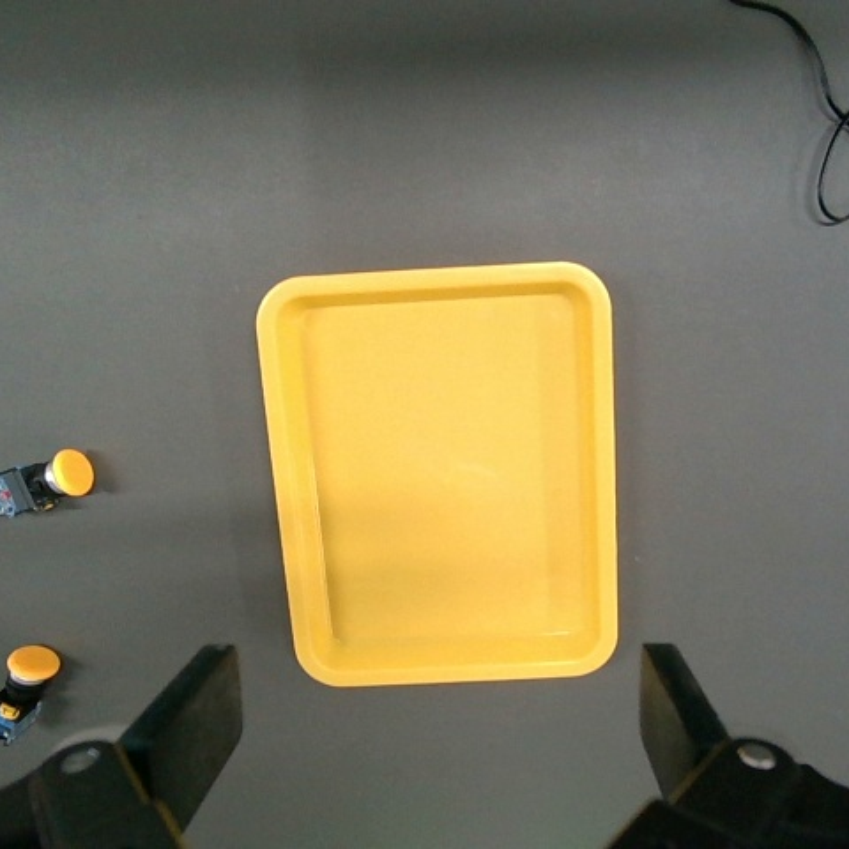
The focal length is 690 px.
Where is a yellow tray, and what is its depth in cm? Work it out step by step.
Location: (282, 444)
Endpoints: (432, 269), (452, 681)
Size in pixels = √((452 − 432)² + (681 − 269)²) = 412 px
Real size ≈ 33.3 cm
Distance = focal length × real size ÷ size in pixels = 690 × 33.3 ÷ 412 = 55.8 cm
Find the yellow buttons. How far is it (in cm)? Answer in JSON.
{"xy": [22, 674], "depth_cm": 57.1}
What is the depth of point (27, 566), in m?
0.587
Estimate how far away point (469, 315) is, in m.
0.534
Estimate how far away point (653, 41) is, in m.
0.498
